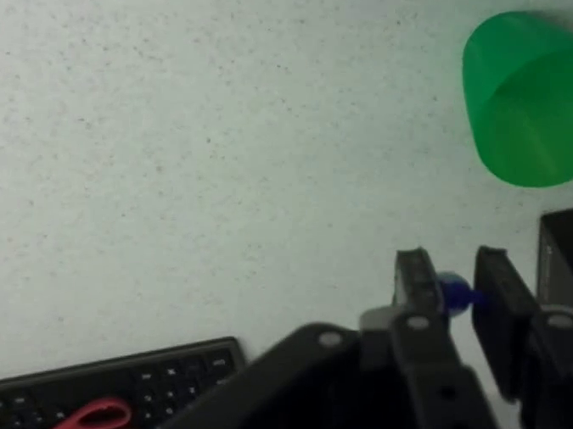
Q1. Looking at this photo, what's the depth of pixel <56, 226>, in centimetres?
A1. 42.9 cm.

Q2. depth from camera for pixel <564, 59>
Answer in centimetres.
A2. 28.1 cm.

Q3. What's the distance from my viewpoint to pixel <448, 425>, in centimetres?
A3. 8.9 cm.

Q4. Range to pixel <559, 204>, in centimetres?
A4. 42.1 cm.

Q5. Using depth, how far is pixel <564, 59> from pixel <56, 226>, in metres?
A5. 0.328 m.

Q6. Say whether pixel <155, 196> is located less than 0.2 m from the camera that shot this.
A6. No.

